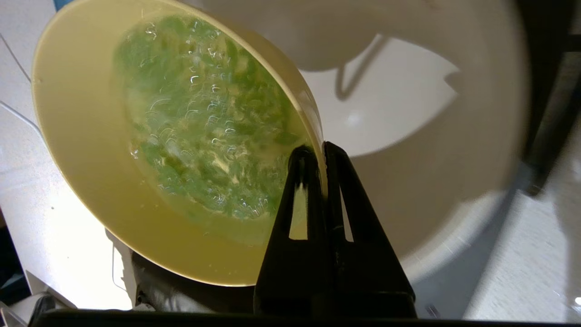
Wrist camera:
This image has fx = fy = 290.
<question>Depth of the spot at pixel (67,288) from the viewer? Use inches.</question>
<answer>Around 29.5 inches.</answer>
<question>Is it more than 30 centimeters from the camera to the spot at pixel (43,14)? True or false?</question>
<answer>true</answer>
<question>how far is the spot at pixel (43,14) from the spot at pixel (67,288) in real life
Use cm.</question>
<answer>Around 65.1 centimeters, point to point.</answer>
